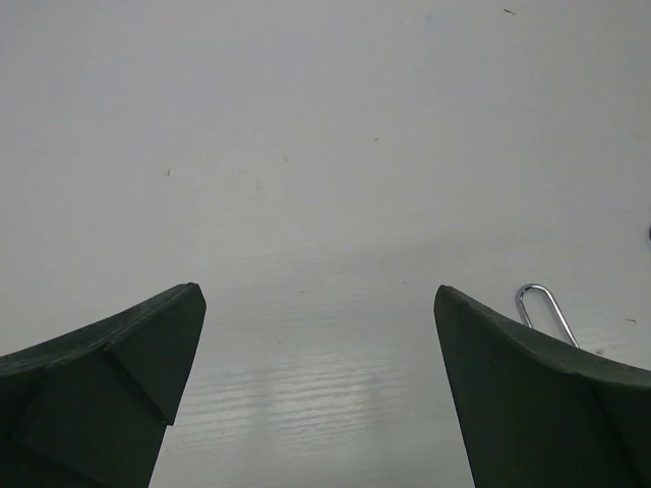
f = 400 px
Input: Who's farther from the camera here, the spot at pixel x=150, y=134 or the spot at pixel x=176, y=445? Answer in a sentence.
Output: Of the spot at pixel x=150, y=134 and the spot at pixel x=176, y=445, the more remote from the camera is the spot at pixel x=150, y=134.
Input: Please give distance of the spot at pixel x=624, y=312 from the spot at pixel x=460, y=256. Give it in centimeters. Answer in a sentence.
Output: The Euclidean distance from the spot at pixel x=624, y=312 to the spot at pixel x=460, y=256 measures 11.3 cm.
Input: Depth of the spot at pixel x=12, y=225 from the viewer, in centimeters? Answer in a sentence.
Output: From where the picture was taken, the spot at pixel x=12, y=225 is about 28.9 cm away.
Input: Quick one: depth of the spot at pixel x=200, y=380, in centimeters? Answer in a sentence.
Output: The spot at pixel x=200, y=380 is at a depth of 24.1 cm.
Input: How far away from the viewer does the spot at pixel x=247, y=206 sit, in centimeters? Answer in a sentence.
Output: The estimated depth of the spot at pixel x=247, y=206 from the camera is 29.8 cm.
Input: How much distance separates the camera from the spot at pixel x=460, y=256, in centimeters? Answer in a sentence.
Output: The distance from the camera to the spot at pixel x=460, y=256 comes out to 28.1 cm.
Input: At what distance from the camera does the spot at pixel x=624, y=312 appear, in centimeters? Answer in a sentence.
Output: The spot at pixel x=624, y=312 appears at a camera distance of 26.4 cm.
